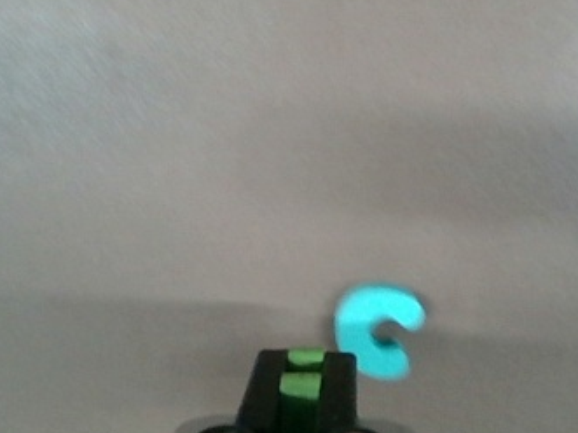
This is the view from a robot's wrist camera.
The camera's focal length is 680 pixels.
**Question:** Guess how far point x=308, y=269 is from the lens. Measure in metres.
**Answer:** 0.195 m

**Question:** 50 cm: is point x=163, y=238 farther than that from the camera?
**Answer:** no

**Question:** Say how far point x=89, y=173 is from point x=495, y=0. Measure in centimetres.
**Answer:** 12.3 cm

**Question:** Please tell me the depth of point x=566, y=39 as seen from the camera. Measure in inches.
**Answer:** 7.1 in

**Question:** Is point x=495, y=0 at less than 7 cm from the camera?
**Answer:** no

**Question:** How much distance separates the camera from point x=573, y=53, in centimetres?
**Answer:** 18.0 cm

